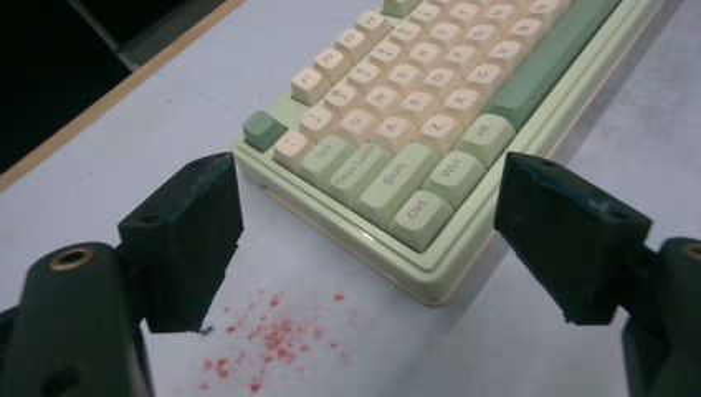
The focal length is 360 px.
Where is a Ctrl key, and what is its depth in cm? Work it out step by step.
Location: (419, 220)
Edges: (403, 241), (438, 197)
Span in the image = sqrt((438 - 403)**2 + (241 - 197)**2) = 56 px
Actual span ~ 2.2 cm
Distance = focal length * actual span / span in the image = 360 * 2.2 / 56 = 14.1 cm
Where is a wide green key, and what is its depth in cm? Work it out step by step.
Location: (521, 95)
Edges: (538, 45), (568, 69)
Span in the image = sqrt((568 - 538)**2 + (69 - 45)**2) = 38 px
Actual span ~ 1.8 cm
Distance = focal length * actual span / span in the image = 360 * 1.8 / 38 = 17.1 cm
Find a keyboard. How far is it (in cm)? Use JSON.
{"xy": [453, 83], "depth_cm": 17.5}
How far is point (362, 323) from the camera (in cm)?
15.0
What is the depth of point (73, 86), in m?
1.367
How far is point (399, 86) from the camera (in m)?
0.184
